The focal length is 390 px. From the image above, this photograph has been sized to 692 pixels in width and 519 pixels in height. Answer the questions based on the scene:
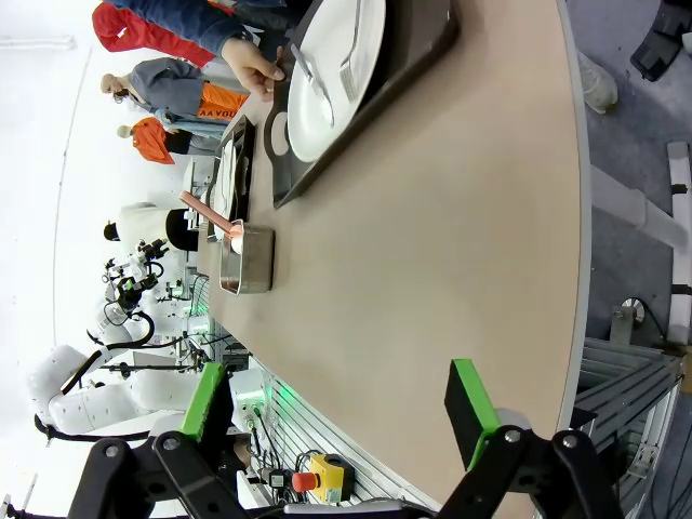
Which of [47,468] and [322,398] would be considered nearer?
[322,398]

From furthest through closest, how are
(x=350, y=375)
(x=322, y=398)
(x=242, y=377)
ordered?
1. (x=242, y=377)
2. (x=322, y=398)
3. (x=350, y=375)

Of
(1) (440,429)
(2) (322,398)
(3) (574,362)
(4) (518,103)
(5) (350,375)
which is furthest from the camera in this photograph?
(2) (322,398)

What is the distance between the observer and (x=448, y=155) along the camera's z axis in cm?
28.8

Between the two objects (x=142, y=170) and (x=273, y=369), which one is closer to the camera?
(x=273, y=369)

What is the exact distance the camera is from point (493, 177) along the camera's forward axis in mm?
248

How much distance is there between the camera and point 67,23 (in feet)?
8.35

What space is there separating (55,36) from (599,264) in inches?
178.98

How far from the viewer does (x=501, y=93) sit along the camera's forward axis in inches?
9.46

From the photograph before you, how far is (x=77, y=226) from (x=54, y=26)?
2070mm

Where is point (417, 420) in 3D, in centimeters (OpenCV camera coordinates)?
(5.8, 12.6, 30.2)

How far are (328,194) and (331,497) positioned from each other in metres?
0.54

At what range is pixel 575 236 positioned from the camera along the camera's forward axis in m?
0.19

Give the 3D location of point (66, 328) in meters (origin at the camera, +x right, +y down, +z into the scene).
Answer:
(-2.783, 0.608, 3.146)

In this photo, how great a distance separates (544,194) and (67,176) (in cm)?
414.8

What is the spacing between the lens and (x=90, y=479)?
74 mm

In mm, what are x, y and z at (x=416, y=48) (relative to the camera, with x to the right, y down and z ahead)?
(64, -202, 321)

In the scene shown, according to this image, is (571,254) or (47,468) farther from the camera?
(47,468)

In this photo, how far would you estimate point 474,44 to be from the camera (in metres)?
0.26

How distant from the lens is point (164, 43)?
1966mm

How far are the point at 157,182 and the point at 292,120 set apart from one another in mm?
3612

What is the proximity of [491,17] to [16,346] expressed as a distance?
4382 mm

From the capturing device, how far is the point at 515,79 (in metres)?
0.23
